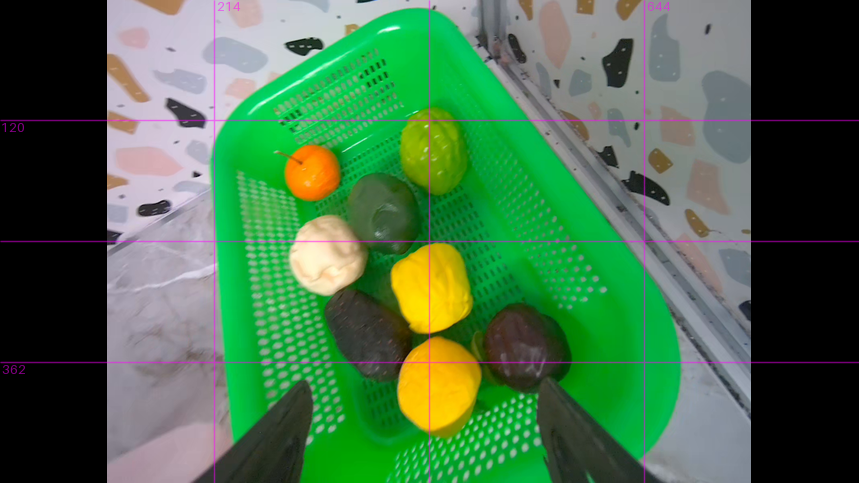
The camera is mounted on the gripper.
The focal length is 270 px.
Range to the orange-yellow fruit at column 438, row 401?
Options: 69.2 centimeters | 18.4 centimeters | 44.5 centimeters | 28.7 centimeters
18.4 centimeters
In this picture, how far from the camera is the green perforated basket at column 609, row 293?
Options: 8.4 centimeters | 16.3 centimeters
16.3 centimeters
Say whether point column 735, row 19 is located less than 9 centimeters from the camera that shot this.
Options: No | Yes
No
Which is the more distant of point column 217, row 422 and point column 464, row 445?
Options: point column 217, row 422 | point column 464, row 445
point column 217, row 422
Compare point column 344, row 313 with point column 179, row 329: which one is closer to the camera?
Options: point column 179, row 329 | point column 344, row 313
point column 344, row 313
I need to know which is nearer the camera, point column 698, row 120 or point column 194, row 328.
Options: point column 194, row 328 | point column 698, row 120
point column 698, row 120
